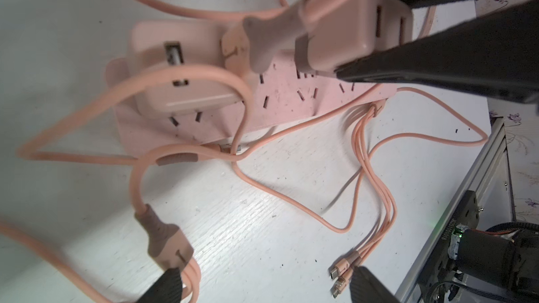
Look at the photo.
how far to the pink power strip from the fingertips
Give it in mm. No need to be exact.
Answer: 103 millimeters
